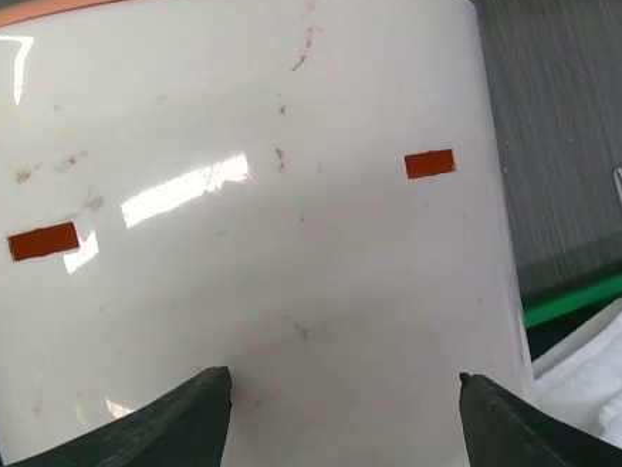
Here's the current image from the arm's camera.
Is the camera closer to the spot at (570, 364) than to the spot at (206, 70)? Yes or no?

No

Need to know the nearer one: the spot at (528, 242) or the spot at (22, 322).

spot at (22, 322)

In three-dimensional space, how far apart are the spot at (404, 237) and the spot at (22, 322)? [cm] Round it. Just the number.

11

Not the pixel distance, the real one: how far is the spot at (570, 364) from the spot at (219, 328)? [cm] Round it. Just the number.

24

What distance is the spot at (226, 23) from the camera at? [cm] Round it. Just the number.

15

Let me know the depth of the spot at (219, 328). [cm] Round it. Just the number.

15

